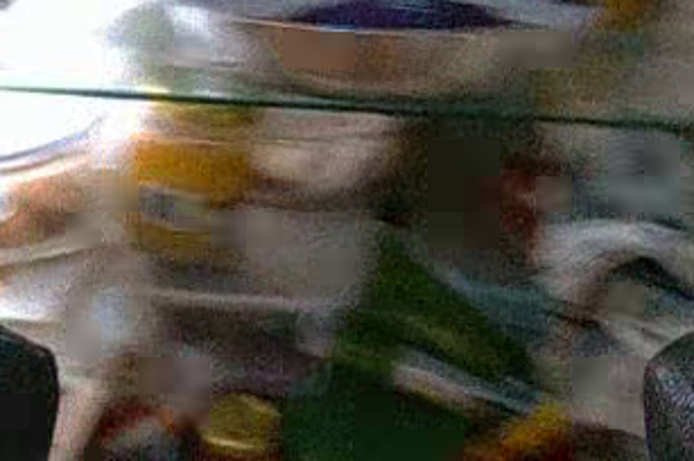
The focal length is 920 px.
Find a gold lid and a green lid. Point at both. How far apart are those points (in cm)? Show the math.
Gold lid: pixel (240, 428), depth ≈ 43.6 cm
Green lid: pixel (360, 439), depth ≈ 44.4 cm
Offset across the image ≈ 5.8 cm
Depth offset = 44.4 - 43.6 = 0.8 cm
Total distance = √(offset across the image² + depth offset²) = √(5.8² + 0.8²) = 5.9 cm
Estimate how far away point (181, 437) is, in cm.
46.1
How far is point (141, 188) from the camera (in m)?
0.46
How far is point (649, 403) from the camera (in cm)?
10.1
